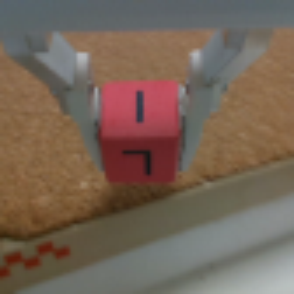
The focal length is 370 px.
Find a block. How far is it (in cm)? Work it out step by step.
Pixel: (138, 134)
Edges: (99, 131), (180, 131)
Size in pixels = 180 - 99 = 81 px
Real size ≈ 3.7 cm
Depth = focal length * real size / size in pixels = 370 * 3.7 / 81 = 16.9 cm
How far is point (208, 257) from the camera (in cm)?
28.5
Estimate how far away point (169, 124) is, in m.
0.171
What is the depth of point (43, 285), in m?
0.214
